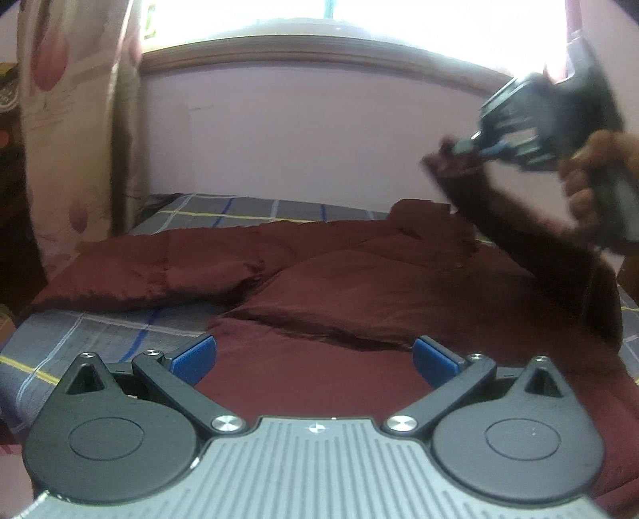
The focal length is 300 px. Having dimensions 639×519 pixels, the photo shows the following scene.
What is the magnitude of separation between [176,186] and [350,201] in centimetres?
42.2

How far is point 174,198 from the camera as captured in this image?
24.53 inches

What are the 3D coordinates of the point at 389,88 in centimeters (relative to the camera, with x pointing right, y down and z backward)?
(15.5, -39.3, -55.3)

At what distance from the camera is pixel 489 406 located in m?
0.061

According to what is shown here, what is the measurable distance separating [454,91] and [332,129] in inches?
12.12

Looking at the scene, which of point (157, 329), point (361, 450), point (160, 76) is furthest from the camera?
point (160, 76)

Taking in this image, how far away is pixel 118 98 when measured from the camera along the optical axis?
0.461 meters

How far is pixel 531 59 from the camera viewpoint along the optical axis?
49.8cm

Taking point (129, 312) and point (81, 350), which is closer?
point (81, 350)

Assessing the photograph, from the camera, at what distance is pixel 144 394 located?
8.1 centimetres

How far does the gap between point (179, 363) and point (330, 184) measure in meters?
0.605

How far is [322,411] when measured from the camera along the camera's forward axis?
0.611ft

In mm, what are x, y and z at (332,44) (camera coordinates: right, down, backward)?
(29, -480, -509)

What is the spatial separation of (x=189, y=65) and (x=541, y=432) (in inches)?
30.31

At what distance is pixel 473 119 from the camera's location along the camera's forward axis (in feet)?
1.891

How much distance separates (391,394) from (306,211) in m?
0.473

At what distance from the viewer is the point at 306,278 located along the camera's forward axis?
0.354 metres

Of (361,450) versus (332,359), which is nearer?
(361,450)

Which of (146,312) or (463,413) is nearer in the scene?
(463,413)

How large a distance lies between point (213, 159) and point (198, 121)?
0.322 ft

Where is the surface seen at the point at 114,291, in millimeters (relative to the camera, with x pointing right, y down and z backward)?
(-244, 27, -294)

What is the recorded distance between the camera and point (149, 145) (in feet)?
1.966

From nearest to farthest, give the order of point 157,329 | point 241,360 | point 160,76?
point 241,360 < point 157,329 < point 160,76
